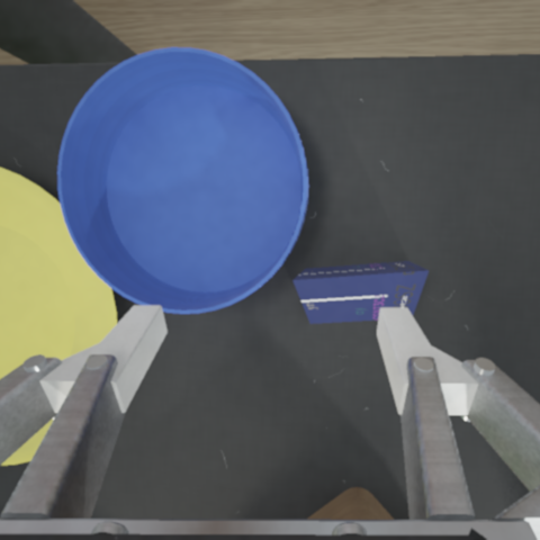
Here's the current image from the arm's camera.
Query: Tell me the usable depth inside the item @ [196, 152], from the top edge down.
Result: 1.0 in
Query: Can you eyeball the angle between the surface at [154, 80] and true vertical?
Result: 11°
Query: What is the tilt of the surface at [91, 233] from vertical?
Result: 7°
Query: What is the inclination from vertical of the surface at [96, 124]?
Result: 8°
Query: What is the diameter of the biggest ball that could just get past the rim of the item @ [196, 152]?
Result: 4.2 in
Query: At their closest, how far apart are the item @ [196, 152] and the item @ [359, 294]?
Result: 0.3 in
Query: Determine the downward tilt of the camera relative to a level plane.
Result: 76°
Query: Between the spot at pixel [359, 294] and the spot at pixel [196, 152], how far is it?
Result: 4.1 in
